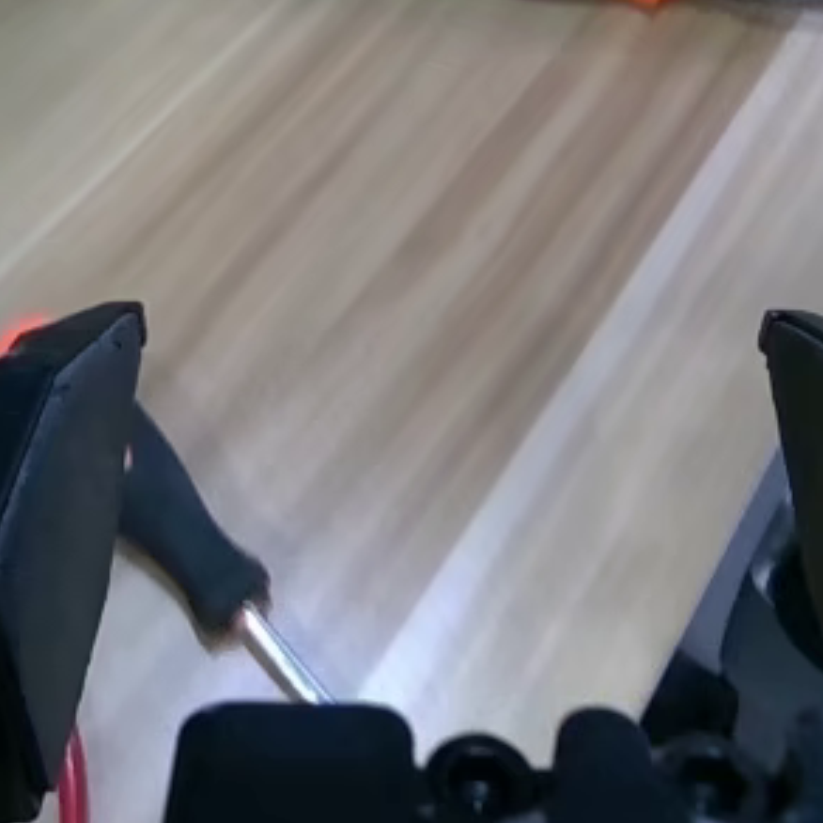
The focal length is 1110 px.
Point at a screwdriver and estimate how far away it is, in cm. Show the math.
Pixel: (164, 522)
Edges: (182, 593), (240, 549)
Size in the image = sqrt((240 - 182)^2 + (593 - 549)^2) = 73 px
True size: about 1.6 cm
Distance = focal length * true size / size in the image = 1110 * 1.6 / 73 = 24.3 cm
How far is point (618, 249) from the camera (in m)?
0.30
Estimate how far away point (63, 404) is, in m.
0.10
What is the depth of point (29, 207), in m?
0.30
